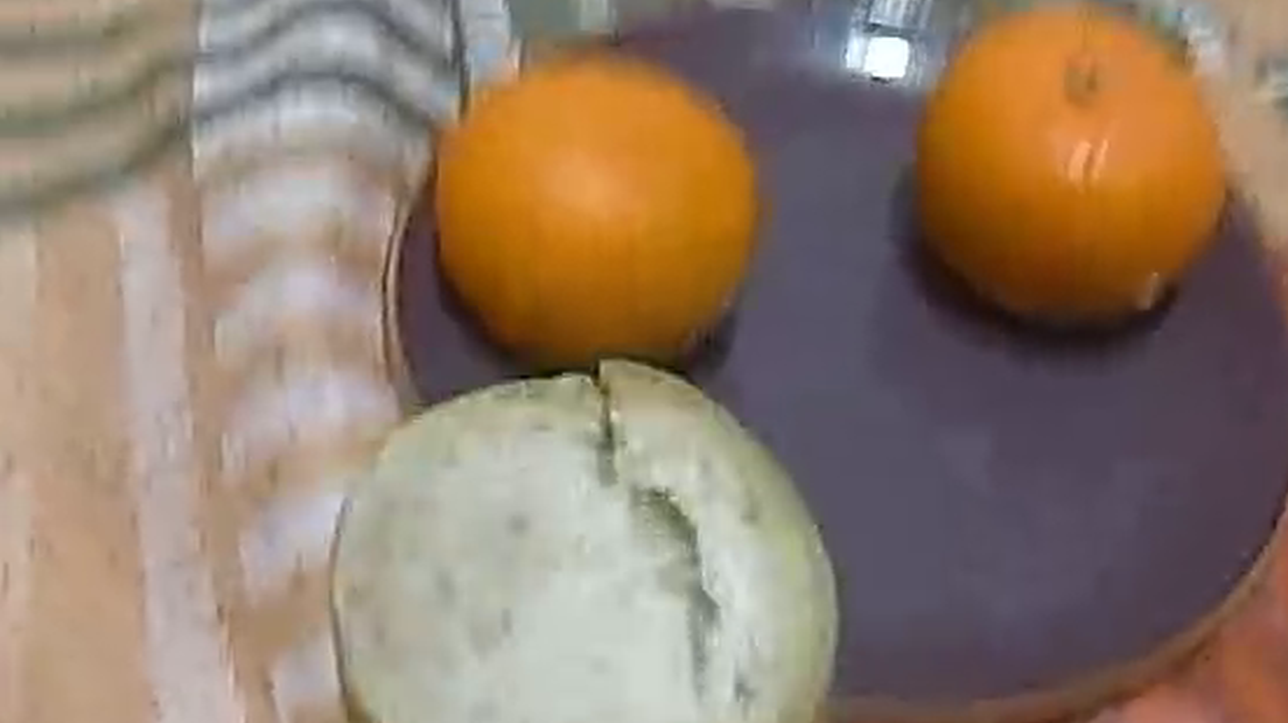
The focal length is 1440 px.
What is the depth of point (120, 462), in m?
0.274
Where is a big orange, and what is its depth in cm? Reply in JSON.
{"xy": [596, 197], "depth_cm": 26.1}
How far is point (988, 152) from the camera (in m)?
0.277
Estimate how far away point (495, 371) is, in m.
0.275
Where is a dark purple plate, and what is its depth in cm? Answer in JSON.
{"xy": [1037, 514], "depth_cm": 27.4}
